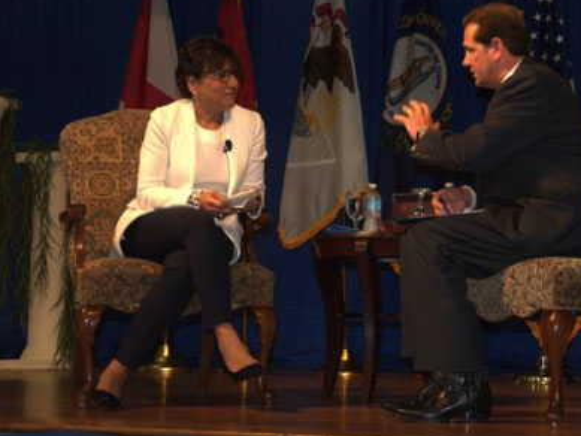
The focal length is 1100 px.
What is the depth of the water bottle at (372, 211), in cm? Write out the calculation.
Endpoints: (373, 183), (371, 232)
Real span ≈ 18.5 cm
Apparent span = sqrt((373 - 371)^2 + (232 - 183)^2) = 49 px
Distance = focal length * real span / apparent span = 1100 * 18.5 / 49 = 415.3 cm
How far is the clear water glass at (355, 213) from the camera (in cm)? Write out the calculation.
Endpoints: (356, 193), (356, 229)
Real span ≈ 14.1 cm
Apparent span = 229 - 193 = 36 px
Distance = focal length * real span / apparent span = 1100 * 14.1 / 36 = 430.8 cm
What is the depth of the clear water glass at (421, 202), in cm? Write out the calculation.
Endpoints: (421, 187), (421, 217)
Real span ≈ 10.6 cm
Apparent span = 217 - 187 = 30 px
Distance = focal length * real span / apparent span = 1100 * 10.6 / 30 = 388.7 cm
